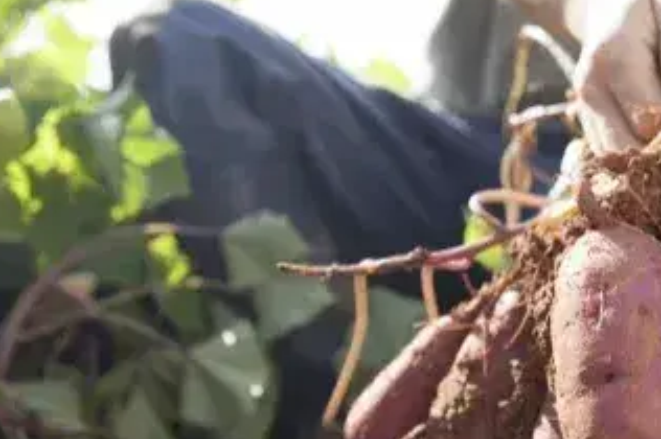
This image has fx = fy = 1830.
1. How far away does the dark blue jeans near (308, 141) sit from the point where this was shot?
1.25 meters.
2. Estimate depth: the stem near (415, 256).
0.76 meters.
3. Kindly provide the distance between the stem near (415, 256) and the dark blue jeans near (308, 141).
0.49 meters.
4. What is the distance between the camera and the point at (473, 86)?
1.49 meters.
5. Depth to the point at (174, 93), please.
1.22 meters.
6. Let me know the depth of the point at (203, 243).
1.20 meters.
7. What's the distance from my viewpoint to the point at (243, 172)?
1.22 meters.
